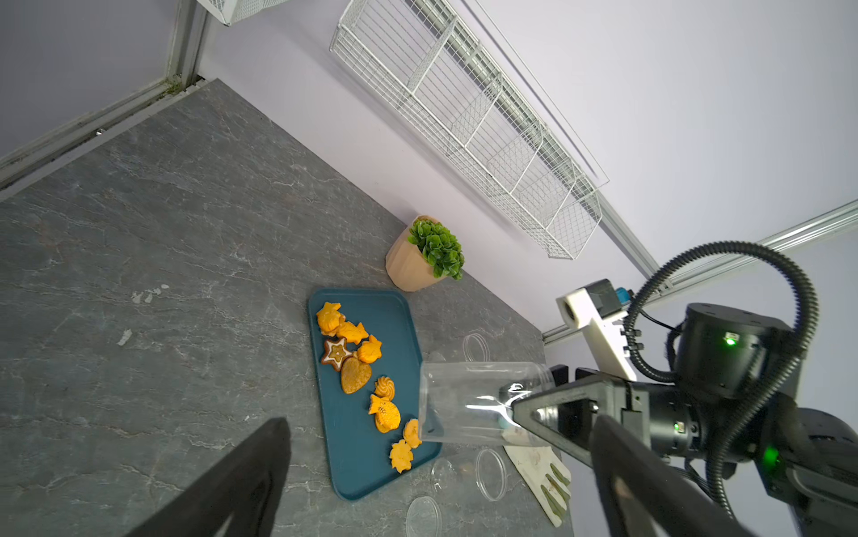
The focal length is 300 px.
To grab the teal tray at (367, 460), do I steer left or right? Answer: Left, that's it.
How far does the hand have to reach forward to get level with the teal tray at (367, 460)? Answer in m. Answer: I'd say 0.217 metres.
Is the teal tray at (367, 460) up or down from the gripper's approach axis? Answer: It's down in the gripper's frame.
